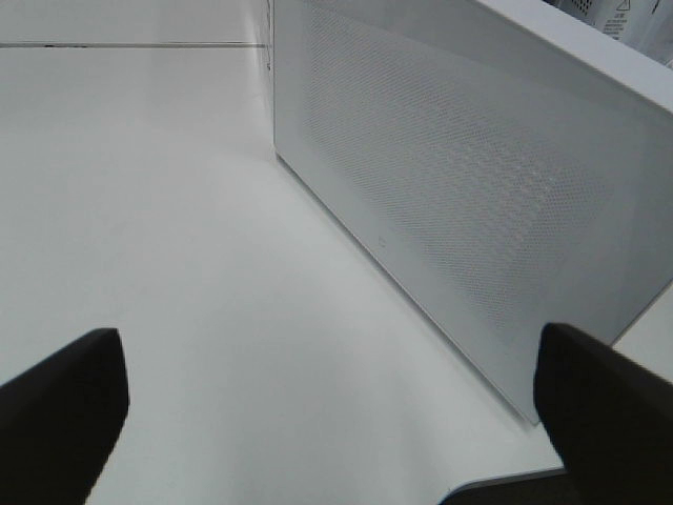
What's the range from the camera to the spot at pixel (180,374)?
approx. 367 mm
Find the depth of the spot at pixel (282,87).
approx. 446 mm
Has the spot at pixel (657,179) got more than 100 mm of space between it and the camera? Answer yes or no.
yes
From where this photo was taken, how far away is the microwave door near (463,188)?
approx. 310 mm
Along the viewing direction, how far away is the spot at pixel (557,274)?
approx. 276 mm
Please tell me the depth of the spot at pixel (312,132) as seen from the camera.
approx. 435 mm
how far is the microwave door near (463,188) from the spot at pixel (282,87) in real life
approx. 207 mm
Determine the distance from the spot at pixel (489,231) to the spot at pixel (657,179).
approx. 104 mm
